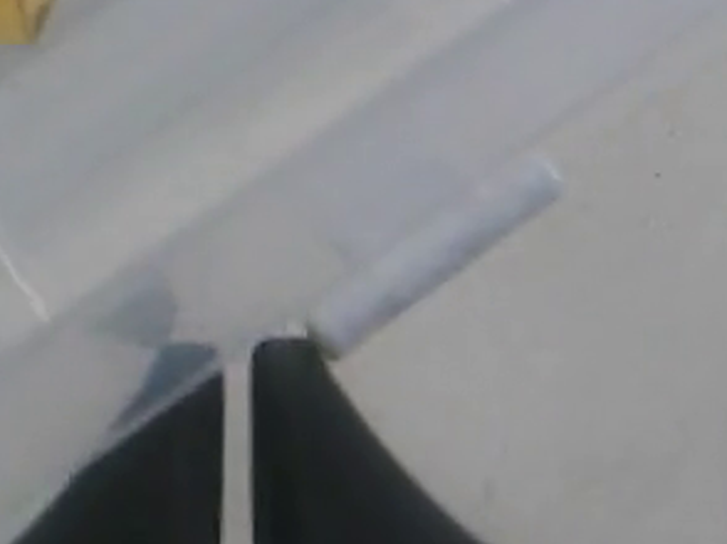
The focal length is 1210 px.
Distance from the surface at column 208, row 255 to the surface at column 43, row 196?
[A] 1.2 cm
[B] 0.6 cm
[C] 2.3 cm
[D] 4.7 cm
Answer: [D] 4.7 cm
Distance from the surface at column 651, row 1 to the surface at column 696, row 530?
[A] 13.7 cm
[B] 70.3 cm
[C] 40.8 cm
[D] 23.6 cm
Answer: [A] 13.7 cm
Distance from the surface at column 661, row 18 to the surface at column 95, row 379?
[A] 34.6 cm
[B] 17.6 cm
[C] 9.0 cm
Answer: [B] 17.6 cm
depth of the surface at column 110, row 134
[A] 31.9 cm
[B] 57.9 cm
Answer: [A] 31.9 cm
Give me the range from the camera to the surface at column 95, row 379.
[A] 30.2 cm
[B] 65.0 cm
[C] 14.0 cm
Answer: [A] 30.2 cm
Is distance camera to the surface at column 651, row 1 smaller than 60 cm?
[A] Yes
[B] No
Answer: [A] Yes
